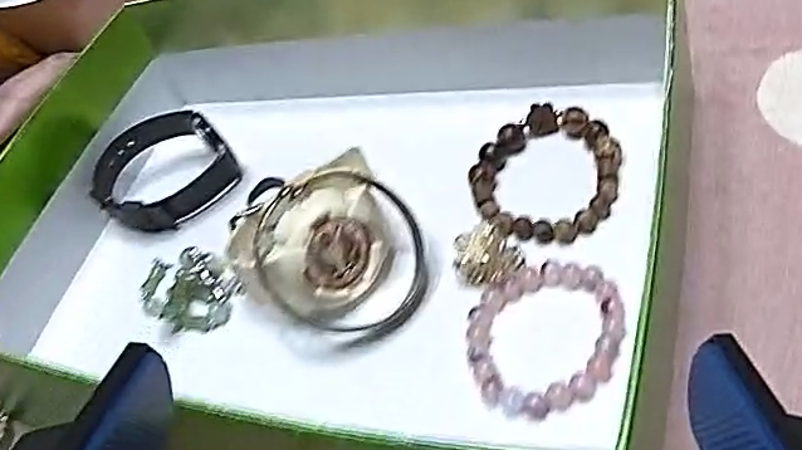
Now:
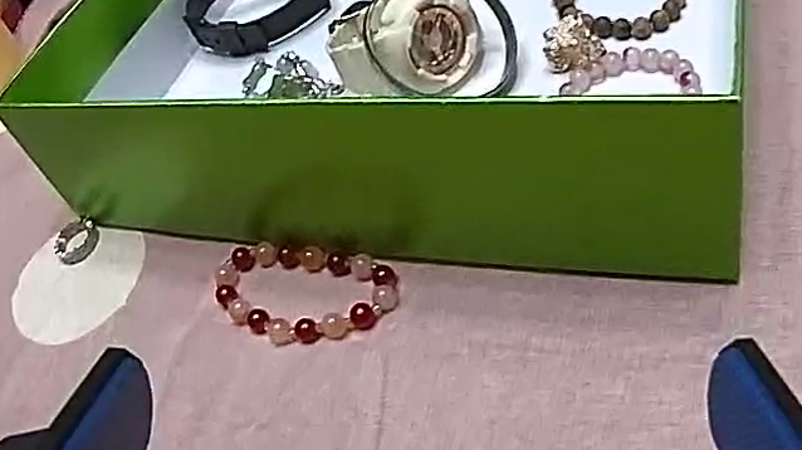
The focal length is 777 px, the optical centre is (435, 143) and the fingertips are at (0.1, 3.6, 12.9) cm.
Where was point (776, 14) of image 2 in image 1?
[719, 206]
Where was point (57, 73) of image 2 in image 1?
out of view
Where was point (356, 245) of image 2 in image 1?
out of view
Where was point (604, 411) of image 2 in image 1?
out of view
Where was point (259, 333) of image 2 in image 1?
out of view
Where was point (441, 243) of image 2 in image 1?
out of view
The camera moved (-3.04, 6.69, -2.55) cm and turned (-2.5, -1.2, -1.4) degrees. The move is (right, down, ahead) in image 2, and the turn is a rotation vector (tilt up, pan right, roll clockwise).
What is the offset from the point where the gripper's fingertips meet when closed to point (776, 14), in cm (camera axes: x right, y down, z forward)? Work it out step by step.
In image 1: (719, 206)
Lens distortion: too large to triangulate
Estimated depth: about 29.6 cm
Right of the camera: about 14.1 cm
Down from the camera: about -5.3 cm
From the fingertips = (right, down, depth) - fingertips = (14.1, -5.3, 29.6) - (0.1, 3.6, 12.9) = (14.0, -8.9, 16.7) cm
Between the fingers? no
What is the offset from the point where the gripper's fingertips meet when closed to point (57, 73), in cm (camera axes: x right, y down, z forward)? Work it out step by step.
In image 1: out of view, so can't triangulate
Estimated depth: about 30.8 cm
Right of the camera: about -16.4 cm
Down from the camera: about -3.0 cm
From the fingertips = (right, down, depth) - fingertips = (-16.4, -3.0, 30.8) - (0.1, 3.6, 12.9) = (-16.5, -6.6, 17.9) cm
Between the fingers? no
